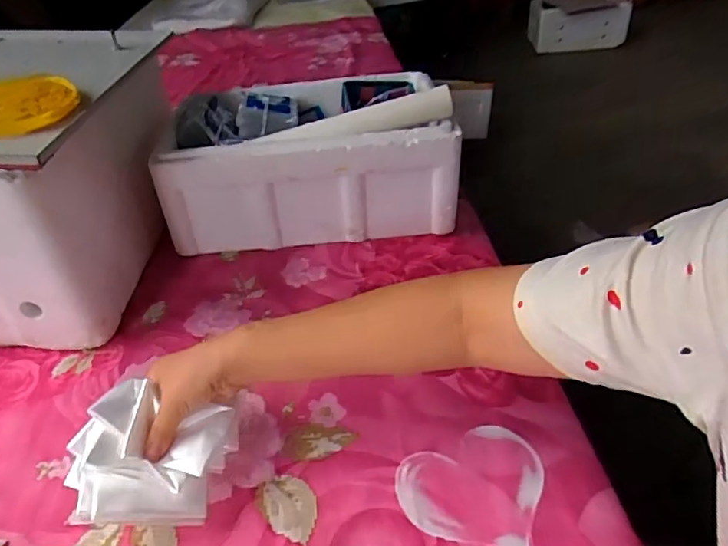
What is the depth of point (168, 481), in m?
0.400
